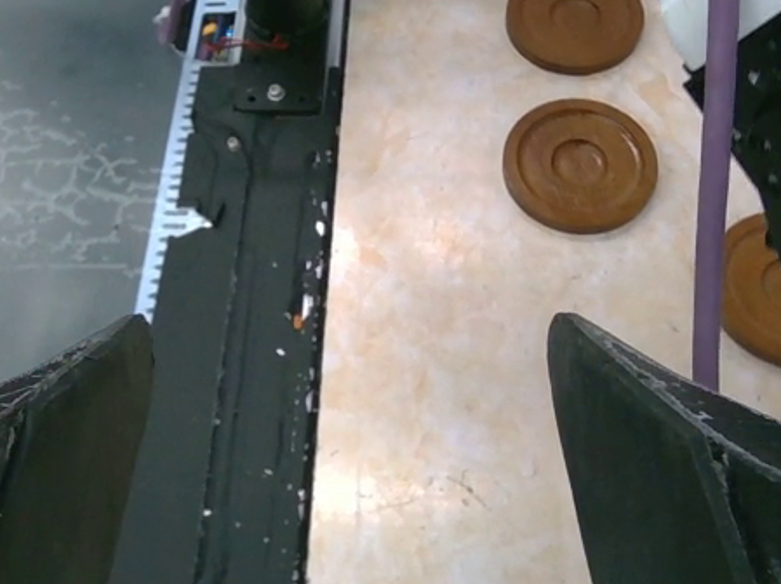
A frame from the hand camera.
**Question:** Can you confirm the brown coaster @ (581, 153) lies to the right of the end effector? Reply YES or NO.
**Answer:** YES

**Question:** In the approach direction, what's the distance between the fingertips and the brown coaster @ (581, 153)?
**Answer:** About 31.7cm, forward only.

